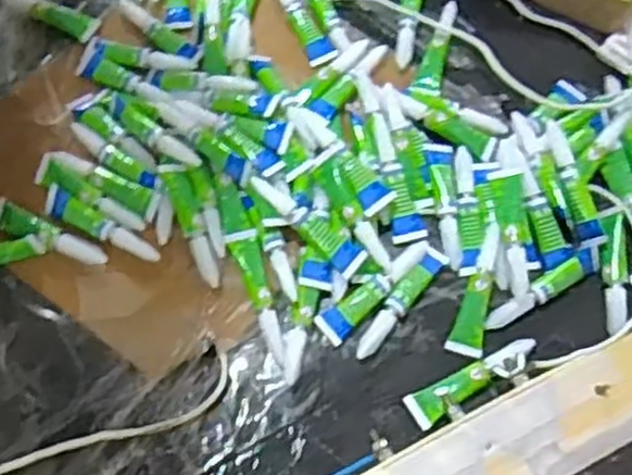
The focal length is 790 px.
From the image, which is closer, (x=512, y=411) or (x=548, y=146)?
(x=512, y=411)

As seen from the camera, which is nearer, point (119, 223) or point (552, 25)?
point (119, 223)

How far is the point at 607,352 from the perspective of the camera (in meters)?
0.445

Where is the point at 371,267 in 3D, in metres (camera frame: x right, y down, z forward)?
(0.034, 0.018, 0.488)

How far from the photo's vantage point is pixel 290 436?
17.81 inches

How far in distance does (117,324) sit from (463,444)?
20.7cm

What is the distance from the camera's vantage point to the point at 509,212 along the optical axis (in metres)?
0.489

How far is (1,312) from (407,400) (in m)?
0.247

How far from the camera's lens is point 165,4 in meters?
0.566

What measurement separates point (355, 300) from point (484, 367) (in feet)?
0.269

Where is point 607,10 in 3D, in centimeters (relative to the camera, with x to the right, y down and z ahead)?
(19.9, -15.6, 55.4)

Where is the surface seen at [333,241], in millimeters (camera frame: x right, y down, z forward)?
(10, 2, 484)

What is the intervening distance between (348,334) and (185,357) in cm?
9.7

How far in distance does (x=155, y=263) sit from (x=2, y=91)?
0.575ft

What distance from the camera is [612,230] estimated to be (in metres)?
0.494

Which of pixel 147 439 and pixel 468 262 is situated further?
pixel 468 262

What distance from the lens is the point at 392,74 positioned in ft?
1.819

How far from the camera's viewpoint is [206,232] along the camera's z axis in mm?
476

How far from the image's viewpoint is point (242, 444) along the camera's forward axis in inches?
17.72

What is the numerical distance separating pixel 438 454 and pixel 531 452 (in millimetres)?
47

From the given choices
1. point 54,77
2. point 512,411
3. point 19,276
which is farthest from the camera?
point 54,77

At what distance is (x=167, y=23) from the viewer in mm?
549

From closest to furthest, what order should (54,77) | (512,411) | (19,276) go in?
(512,411), (19,276), (54,77)
